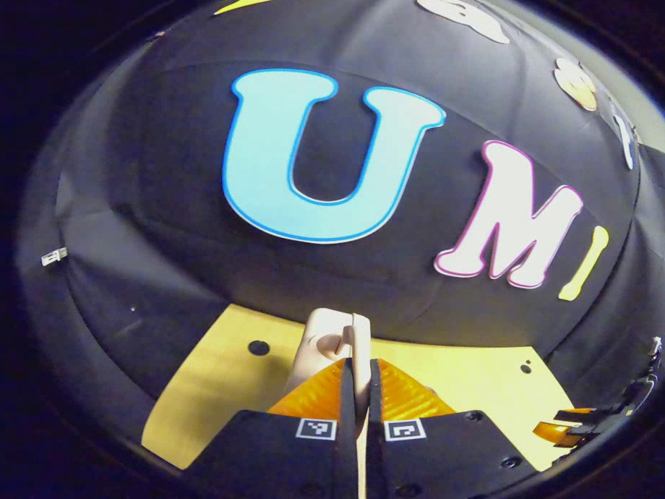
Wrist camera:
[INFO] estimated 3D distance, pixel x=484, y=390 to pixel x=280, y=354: 0.557 m
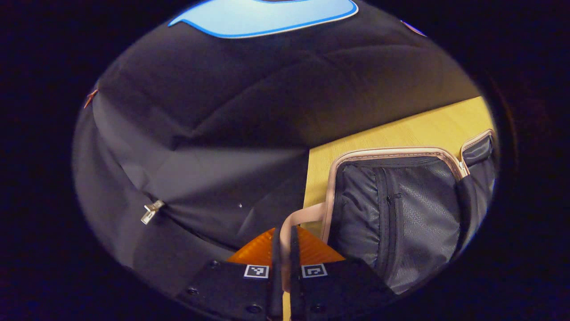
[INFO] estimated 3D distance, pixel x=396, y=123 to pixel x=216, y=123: 0.452 m
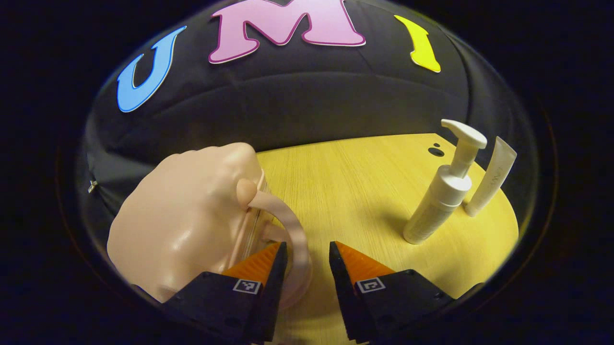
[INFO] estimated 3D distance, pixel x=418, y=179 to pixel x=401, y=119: 0.248 m
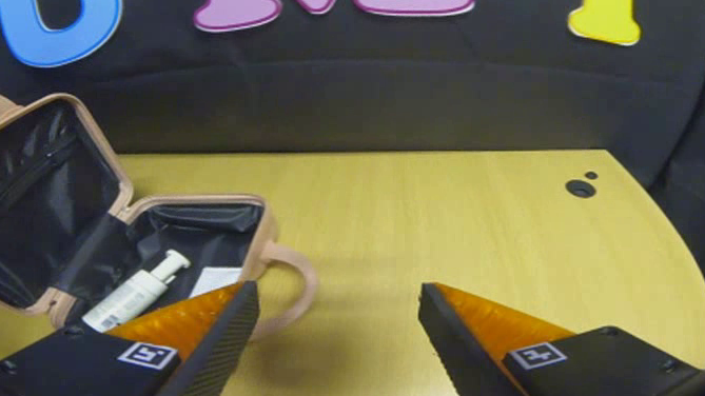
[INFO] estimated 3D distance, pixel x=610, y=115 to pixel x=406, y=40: 0.432 m
